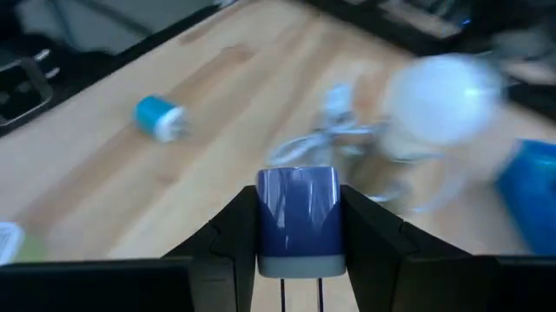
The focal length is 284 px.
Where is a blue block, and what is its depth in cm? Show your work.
Position in the image: (298, 215)
Edge pixels: (298, 167), (302, 277)
Apparent span = √((302 − 298)² + (277 − 167)²) = 110 px
Real span ≈ 3.3 cm
Distance = focal length × real span ÷ apparent span = 284 × 3.3 ÷ 110 = 8.5 cm
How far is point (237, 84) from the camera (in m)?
0.331
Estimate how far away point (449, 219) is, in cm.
28.2
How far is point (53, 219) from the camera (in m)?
0.204
